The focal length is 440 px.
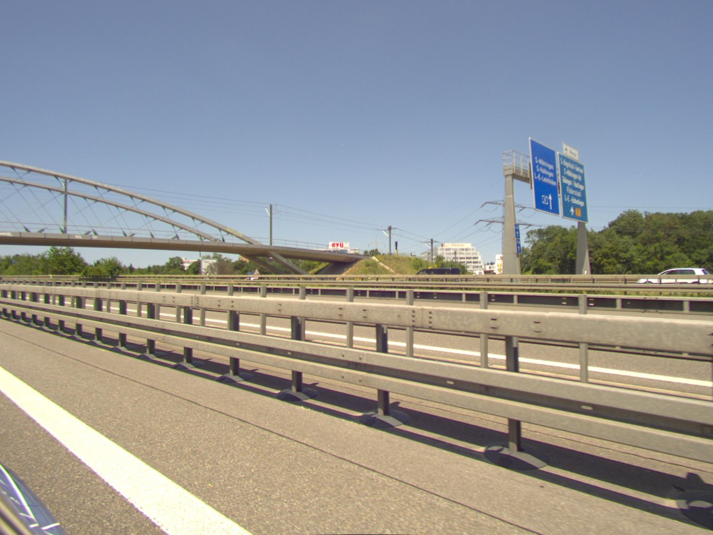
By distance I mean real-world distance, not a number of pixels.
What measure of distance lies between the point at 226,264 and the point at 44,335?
1569 inches

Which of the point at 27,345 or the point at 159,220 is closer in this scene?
the point at 27,345

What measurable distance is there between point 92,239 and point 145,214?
46.0 ft

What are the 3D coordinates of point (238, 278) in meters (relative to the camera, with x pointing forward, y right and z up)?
(40.33, -10.66, -1.01)

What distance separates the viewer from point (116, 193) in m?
57.6

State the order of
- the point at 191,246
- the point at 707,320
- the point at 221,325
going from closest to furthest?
the point at 707,320 → the point at 221,325 → the point at 191,246

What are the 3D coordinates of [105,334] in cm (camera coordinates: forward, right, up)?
(1125, -626, -162)

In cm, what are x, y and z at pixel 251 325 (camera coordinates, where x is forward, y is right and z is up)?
(1306, -307, -164)

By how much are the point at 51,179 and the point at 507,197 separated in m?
53.4

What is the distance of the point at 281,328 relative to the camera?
12248 mm

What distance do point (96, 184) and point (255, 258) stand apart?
28207 mm

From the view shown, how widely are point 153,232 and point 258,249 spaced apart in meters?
15.1

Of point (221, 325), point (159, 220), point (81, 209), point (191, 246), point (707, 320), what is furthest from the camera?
point (159, 220)

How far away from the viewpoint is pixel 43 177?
53.8 meters

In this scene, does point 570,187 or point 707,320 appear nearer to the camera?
point 707,320

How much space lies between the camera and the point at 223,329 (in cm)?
1243

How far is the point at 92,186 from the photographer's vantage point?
5608 centimetres

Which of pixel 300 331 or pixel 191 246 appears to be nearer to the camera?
pixel 300 331

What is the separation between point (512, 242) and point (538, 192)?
431 cm

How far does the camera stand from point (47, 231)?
52566mm

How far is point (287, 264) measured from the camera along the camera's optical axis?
73303 mm

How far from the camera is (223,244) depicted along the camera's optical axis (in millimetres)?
75920

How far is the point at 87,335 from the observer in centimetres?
1104
